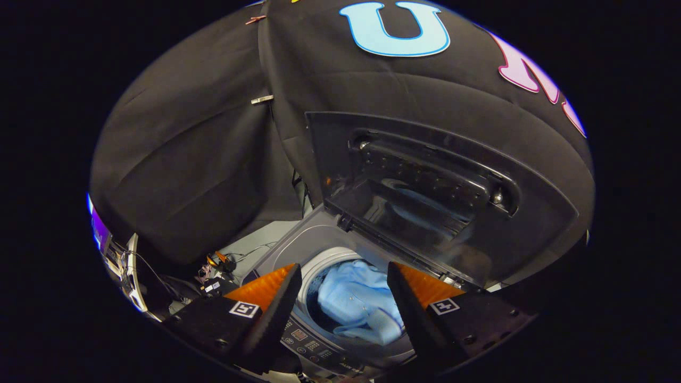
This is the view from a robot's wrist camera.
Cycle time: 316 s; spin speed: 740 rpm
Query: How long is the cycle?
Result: The cycle is 316 s long.
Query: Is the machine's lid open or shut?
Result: Open.
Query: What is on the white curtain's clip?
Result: The curtain is black, not white.
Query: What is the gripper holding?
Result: Nothing clearly; its jaws are apart.
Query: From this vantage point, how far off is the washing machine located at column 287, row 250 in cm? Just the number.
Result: 31.6
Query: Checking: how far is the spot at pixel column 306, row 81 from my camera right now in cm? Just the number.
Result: 54.4
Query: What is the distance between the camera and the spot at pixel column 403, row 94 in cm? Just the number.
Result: 38.5
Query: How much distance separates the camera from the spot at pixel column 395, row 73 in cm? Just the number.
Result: 34.2
